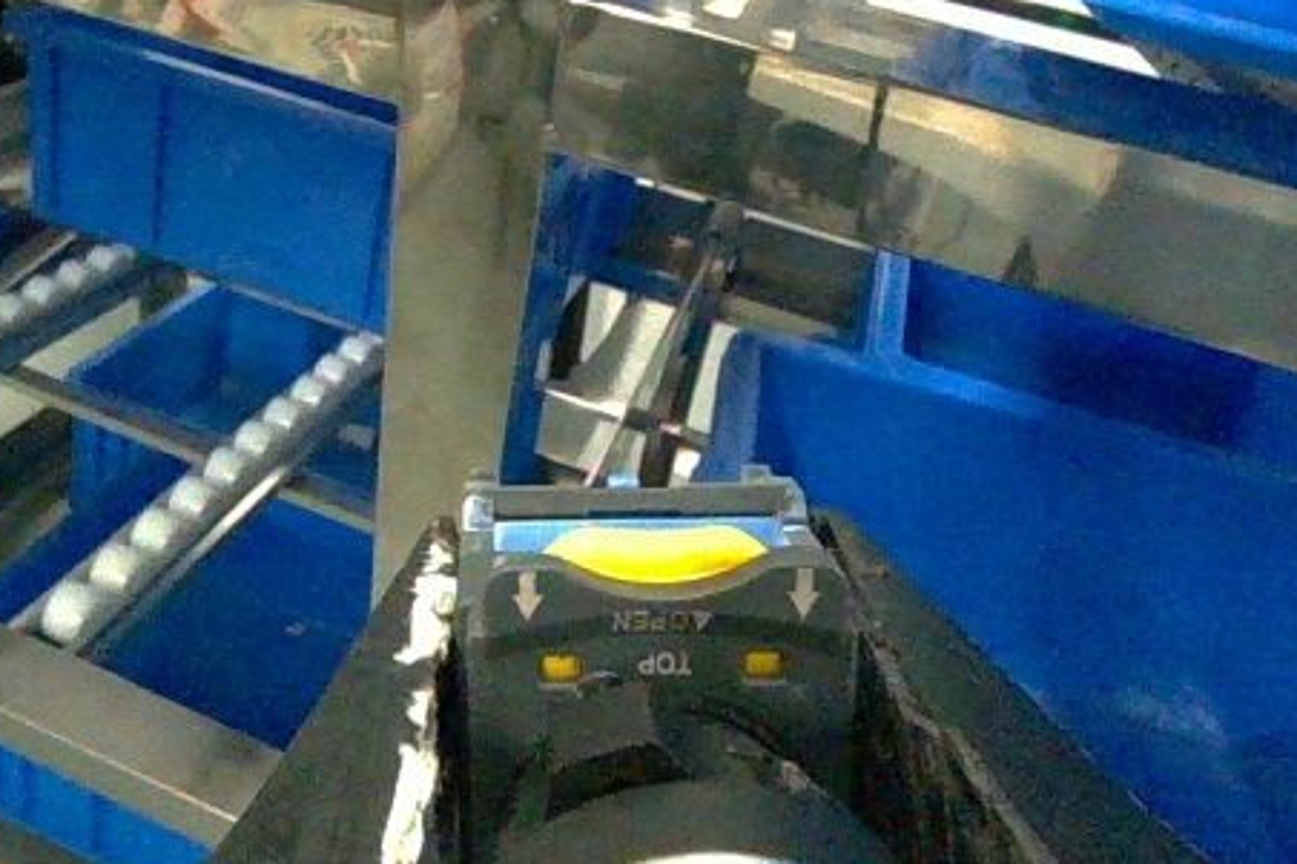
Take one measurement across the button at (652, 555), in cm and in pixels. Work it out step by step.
True span ≈ 1.6 cm
Edges: (552, 555), (761, 555)
Span in the image = 761 - 552 = 209 px
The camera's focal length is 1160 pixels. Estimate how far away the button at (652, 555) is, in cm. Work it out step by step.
Distance from the camera = focal length * true span / span in the image = 1160 * 1.6 / 209 = 8.9 cm
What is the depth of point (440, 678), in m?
0.074
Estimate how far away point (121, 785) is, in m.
0.515
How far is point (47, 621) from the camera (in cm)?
56.9
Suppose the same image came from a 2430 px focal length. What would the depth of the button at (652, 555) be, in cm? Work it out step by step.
Distance from the camera = focal length * true span / span in the image = 2430 * 1.6 / 209 = 18.6 cm
